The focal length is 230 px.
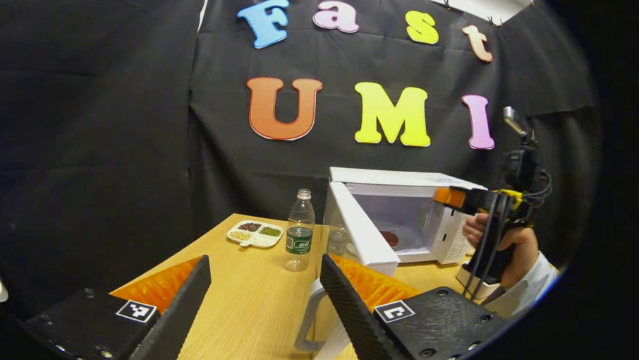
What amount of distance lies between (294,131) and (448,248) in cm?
70.2

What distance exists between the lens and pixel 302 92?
843 mm

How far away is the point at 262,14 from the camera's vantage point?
763mm

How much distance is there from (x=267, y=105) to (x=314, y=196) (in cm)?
44.9

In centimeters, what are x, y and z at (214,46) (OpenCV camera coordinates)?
(-43.8, -67.4, 75.0)

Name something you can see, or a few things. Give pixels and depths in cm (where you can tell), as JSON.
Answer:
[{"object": "water bottle", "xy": [300, 231]}, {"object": "wooden table", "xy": [246, 326], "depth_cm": 27.8}, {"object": "divided snack plate", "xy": [254, 233], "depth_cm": 60.9}]

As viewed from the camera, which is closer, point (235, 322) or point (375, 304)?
point (375, 304)

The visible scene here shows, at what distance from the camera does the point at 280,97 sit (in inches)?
32.84

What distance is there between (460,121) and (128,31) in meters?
1.410

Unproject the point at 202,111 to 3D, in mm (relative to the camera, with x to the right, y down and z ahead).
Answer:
(-465, -315, 782)

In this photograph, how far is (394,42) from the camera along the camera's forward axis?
2.749ft

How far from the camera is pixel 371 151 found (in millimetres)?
897

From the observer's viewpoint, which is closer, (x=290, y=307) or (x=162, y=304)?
(x=162, y=304)

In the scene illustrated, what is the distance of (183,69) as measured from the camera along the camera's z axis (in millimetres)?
674

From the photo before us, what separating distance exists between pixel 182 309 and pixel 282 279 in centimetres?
40.0

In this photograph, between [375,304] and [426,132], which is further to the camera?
[426,132]

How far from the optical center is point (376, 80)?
866mm

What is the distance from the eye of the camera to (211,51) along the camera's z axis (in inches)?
29.59
